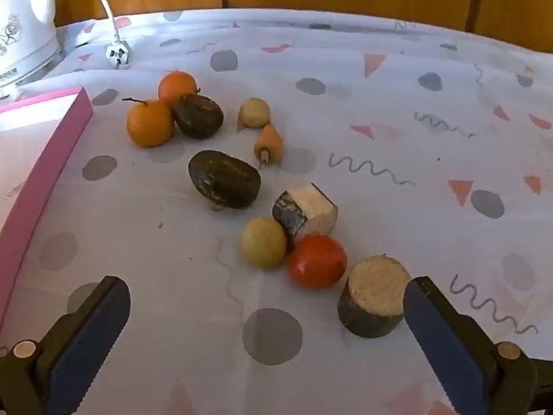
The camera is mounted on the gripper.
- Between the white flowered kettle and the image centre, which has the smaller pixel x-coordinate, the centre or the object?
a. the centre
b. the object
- b.
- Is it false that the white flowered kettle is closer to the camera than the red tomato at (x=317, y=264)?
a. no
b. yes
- b.
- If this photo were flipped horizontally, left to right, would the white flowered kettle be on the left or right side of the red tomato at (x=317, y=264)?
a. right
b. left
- a.
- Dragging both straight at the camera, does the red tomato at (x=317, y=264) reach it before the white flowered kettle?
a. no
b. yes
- b.
